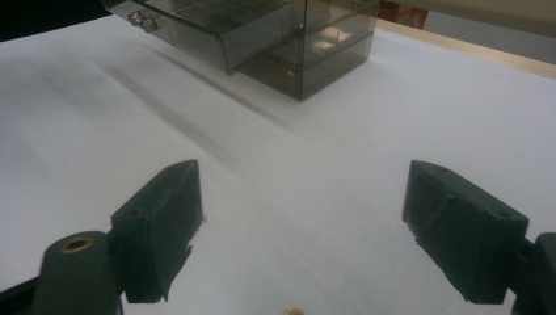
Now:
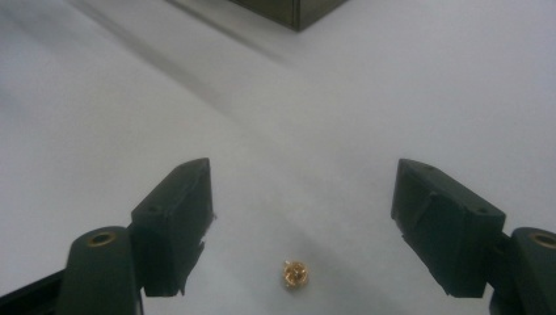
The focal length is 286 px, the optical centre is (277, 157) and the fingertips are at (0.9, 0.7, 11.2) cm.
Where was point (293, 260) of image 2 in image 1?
[292, 307]
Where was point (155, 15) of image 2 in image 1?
[177, 82]
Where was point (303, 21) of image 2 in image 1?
[305, 92]
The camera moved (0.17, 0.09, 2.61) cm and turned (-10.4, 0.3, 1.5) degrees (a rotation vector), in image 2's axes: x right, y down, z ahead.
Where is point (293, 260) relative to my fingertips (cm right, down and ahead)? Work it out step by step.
In image 1: (292, 307)
Lens distortion: small
Without the rotation = (292, 307) rotated by (10.4, -0.3, -1.5) degrees = (292, 246)
Disparity in y = 246 - 260 = -14 px
Pixels from centre = 246 - 157 = 89 px
Depth = (focal length * move down - pixels from centre * move ahead) / disparity = (286 * 0.09 - 89 * 2.61) / (-14) = (25.74 - 232.29) / (-14) = -206.55 / (-14) = 14.8 cm
Right of the camera = (x - centre x) * depth / focal length = (293 - 277) * 14.8 / 286 = 0.8 cm
Down from the camera = (y - centre y) * depth / focal length = (260 - 157) * 14.8 / 286 = 5.3 cm
Offset = (right, down, depth) - fingertips = (0.8, 5.3, 14.8) - (0.9, 0.7, 11.2) = (-0.1, 4.6, 3.6) cm
Is that point where the fingertips would close? no
